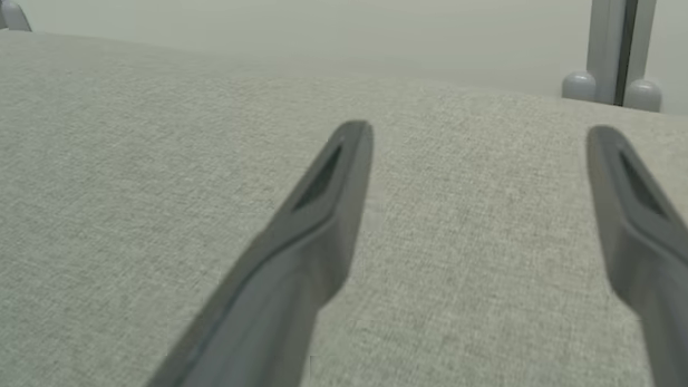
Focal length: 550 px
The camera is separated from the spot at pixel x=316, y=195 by 9.3 centimeters.
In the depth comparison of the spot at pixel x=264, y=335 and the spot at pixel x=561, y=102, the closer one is the spot at pixel x=264, y=335.
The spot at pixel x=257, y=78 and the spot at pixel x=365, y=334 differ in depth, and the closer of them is the spot at pixel x=365, y=334.
